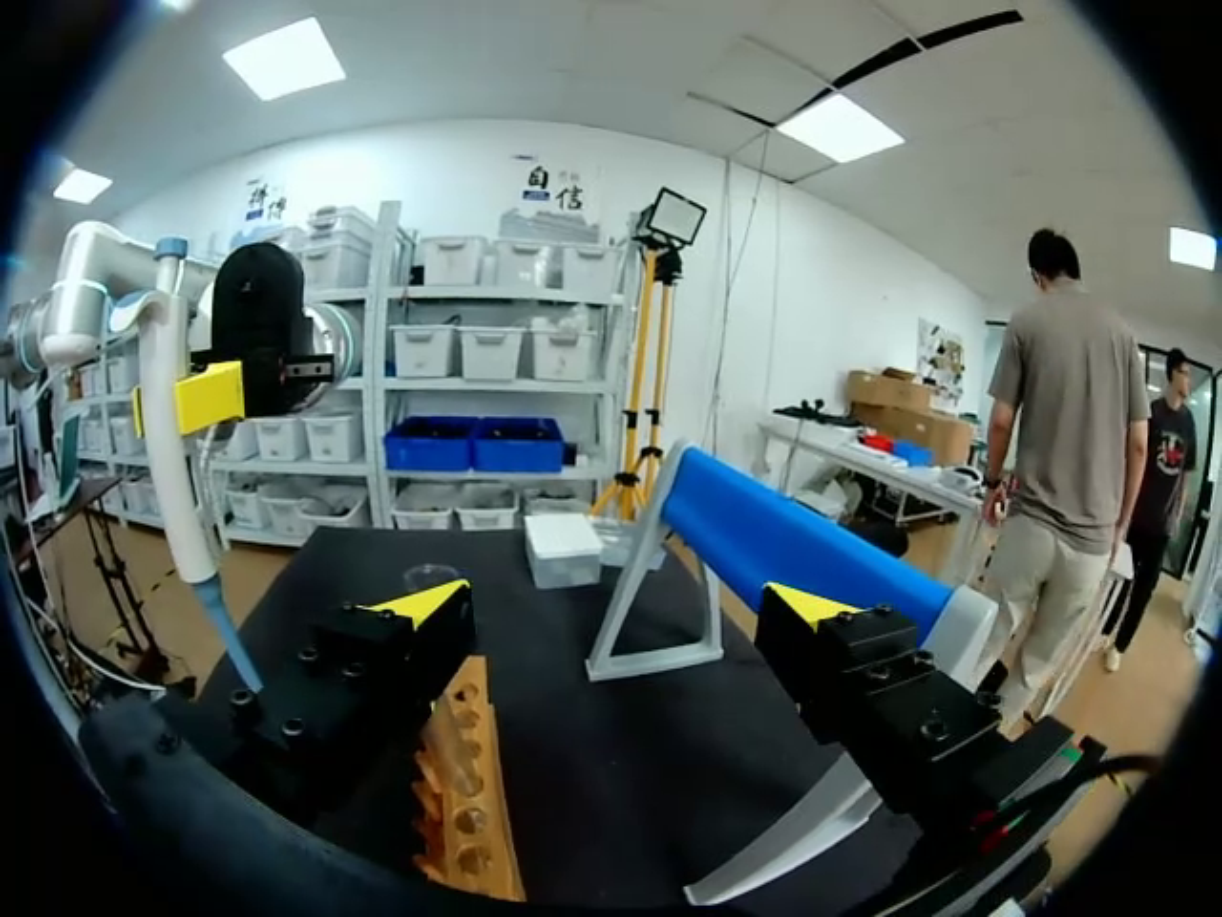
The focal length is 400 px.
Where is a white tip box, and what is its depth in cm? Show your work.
Pixel: (562, 543)
Endpoints: (527, 553), (601, 548)
Span in pixels = sqrt((601 - 527)^2 + (553 - 548)^2) = 74 px
Actual span: about 11.0 cm
Depth = focal length * actual span / span in pixels = 400 * 11.0 / 74 = 59.5 cm
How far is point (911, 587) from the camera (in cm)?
12.9
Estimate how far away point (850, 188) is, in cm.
224.7
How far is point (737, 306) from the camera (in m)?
2.566
